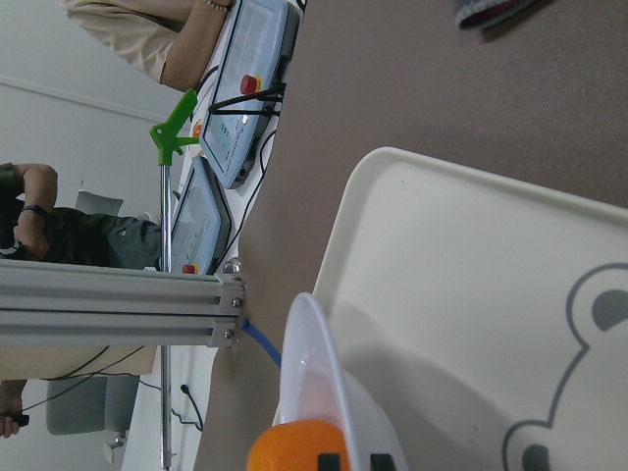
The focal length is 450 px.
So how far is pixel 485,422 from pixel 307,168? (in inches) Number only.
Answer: 9.1
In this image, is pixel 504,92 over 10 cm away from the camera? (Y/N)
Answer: Y.
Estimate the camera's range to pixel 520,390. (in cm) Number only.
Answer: 18.5
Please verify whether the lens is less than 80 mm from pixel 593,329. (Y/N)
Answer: N.
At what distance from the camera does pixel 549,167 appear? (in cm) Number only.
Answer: 18.9
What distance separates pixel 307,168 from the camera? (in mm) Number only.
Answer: 366
